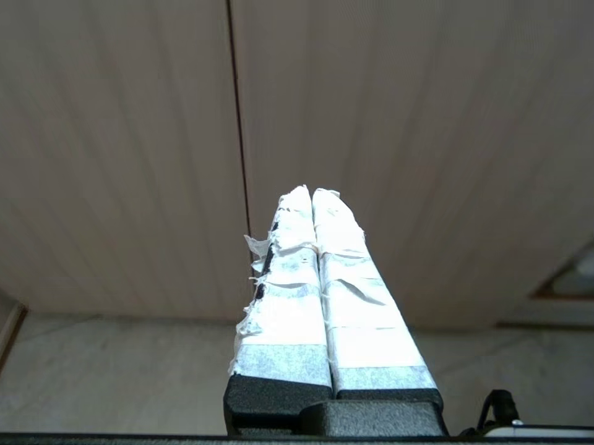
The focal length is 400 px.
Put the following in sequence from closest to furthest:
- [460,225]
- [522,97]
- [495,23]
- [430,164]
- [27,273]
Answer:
[495,23]
[522,97]
[430,164]
[460,225]
[27,273]

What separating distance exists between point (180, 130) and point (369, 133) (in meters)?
0.172

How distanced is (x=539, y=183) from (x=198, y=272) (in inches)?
17.13

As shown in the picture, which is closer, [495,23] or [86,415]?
[495,23]

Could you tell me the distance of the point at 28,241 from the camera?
0.528 metres

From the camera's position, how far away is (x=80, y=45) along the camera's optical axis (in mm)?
301

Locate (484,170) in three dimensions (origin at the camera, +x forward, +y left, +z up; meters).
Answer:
(0.408, -0.186, 0.051)

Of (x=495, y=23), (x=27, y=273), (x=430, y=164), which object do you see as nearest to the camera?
(x=495, y=23)

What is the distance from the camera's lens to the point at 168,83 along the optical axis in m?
0.328

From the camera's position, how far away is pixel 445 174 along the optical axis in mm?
412

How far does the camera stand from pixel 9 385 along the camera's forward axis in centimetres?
68.0

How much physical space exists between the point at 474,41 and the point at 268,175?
21.1cm

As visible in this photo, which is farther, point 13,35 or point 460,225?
point 460,225

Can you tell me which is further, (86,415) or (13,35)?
(86,415)

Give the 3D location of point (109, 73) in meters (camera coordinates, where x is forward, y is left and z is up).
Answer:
(0.321, 0.152, 0.121)

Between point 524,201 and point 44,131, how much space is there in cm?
49.4

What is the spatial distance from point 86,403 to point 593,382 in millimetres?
893

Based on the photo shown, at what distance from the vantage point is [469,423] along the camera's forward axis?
0.695 m

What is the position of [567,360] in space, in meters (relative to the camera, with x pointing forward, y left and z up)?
(0.760, -0.498, -0.256)

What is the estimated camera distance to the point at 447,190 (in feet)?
1.420

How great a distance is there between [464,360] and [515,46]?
60.7 centimetres

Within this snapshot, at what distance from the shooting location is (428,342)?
0.769m

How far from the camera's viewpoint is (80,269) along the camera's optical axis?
0.584m
